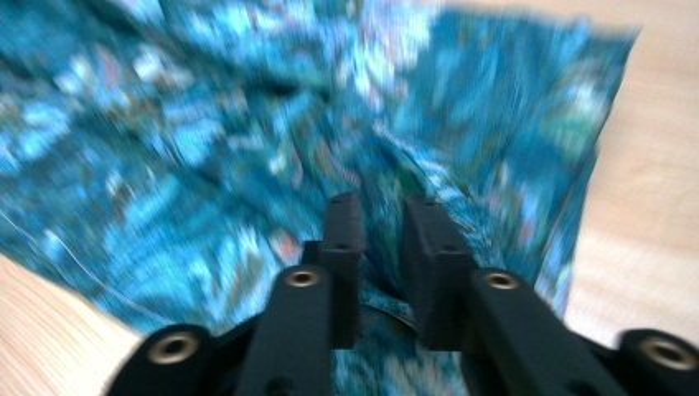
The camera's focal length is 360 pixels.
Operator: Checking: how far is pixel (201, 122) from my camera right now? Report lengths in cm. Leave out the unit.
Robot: 18.5
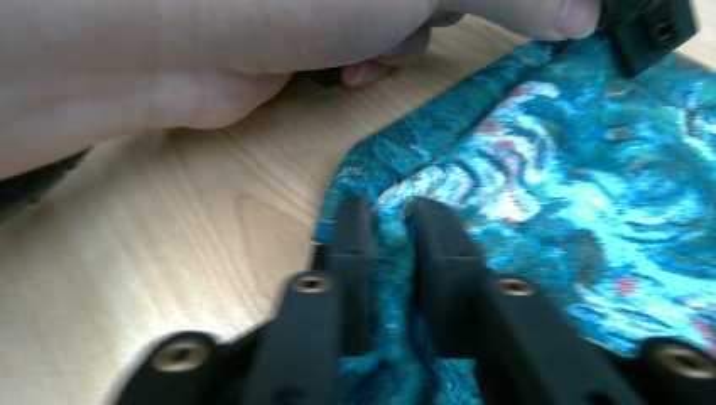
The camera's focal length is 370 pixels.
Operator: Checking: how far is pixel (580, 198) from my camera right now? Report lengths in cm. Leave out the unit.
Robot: 10.1
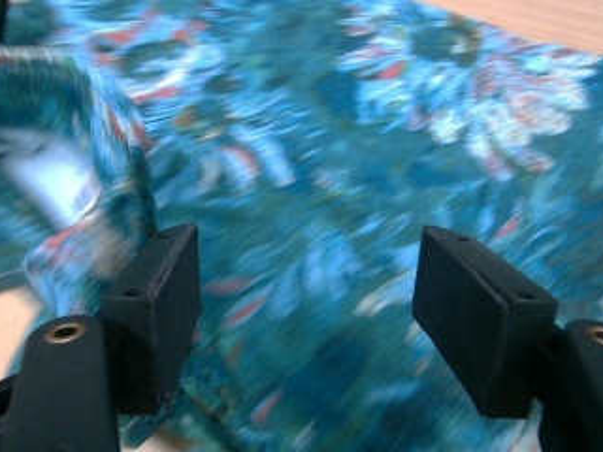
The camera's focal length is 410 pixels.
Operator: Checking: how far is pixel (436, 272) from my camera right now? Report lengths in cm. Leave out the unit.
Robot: 9.5
